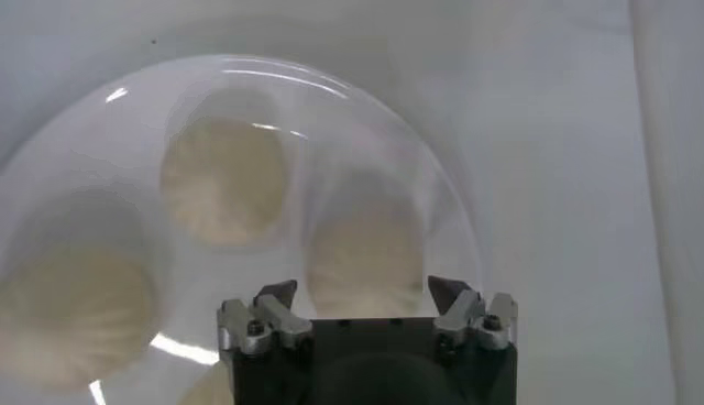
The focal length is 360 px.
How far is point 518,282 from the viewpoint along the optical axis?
271 mm

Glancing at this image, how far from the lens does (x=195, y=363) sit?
23.4cm

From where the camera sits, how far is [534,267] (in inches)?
10.78

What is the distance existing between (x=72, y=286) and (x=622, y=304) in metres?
0.387

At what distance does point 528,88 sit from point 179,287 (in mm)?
299

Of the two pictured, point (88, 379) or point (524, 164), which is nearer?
point (88, 379)

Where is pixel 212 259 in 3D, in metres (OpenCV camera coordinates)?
(-0.095, 0.033, 0.241)

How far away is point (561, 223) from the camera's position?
28.1 cm

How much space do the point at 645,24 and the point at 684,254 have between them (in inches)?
7.72

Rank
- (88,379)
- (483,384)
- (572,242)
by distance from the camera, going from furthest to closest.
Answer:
(572,242), (88,379), (483,384)

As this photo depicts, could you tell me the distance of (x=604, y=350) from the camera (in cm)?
27.7

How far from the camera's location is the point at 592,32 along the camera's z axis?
0.303 meters

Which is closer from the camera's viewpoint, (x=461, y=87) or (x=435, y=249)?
(x=435, y=249)

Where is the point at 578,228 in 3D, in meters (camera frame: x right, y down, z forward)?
(0.175, 0.015, 0.283)

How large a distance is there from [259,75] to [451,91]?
5.68 inches

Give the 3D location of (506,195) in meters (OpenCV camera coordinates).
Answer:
(0.116, -0.011, 0.277)

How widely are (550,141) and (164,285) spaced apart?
0.303 m

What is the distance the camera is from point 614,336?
28.0 cm

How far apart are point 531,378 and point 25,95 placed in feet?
1.326

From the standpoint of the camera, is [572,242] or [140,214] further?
[572,242]

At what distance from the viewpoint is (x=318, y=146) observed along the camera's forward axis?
0.823ft

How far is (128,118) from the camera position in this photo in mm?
228

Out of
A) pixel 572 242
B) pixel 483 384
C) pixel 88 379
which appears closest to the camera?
pixel 483 384
